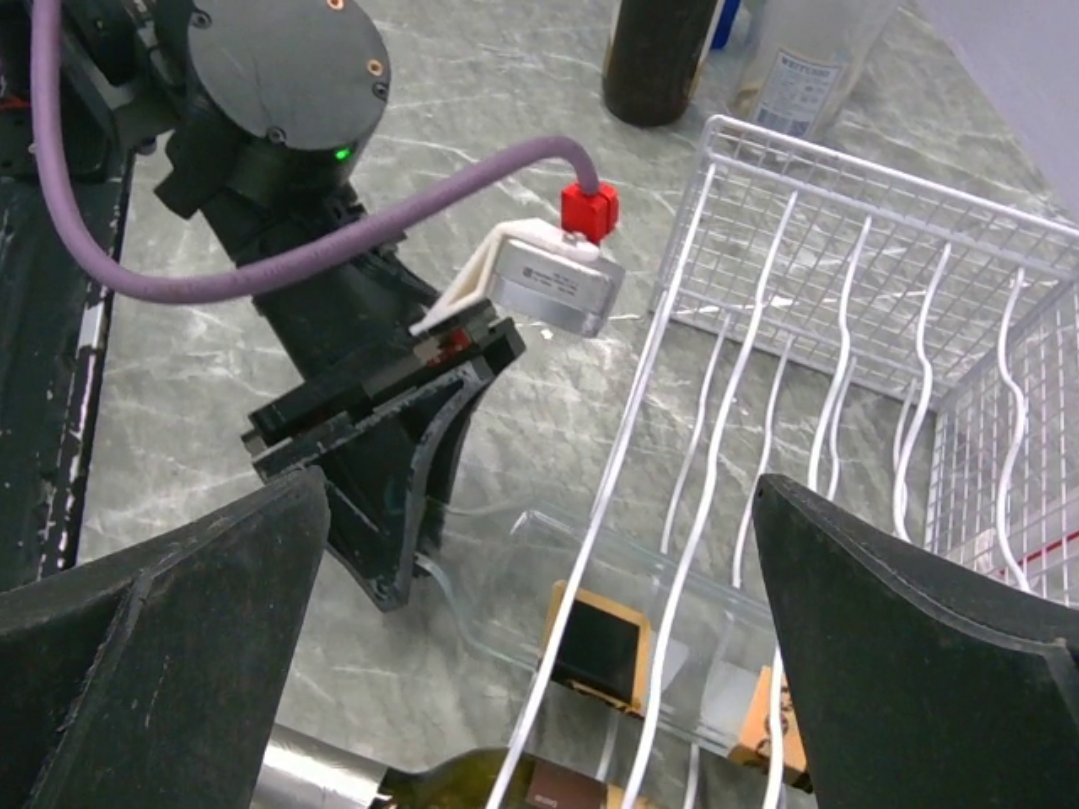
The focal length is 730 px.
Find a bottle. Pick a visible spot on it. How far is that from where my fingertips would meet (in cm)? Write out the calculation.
Where the fingertips would meet: pixel (536, 493), depth ≈ 14.9 cm
Bottle: pixel (658, 46), depth ≈ 51.9 cm
Forward = object depth − fingertip depth = 51.9 − 14.9 = 37.0 cm
Right of the fingertips ≈ 7.3 cm
Down from the fingertips ≈ -27.1 cm
Straight-line distance = √(forward² + right² + down²) = √(37.0² + 7.3² + (-27.1)²) = 46.4 cm
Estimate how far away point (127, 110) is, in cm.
25.9
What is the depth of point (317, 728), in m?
0.329
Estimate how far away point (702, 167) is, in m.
0.379
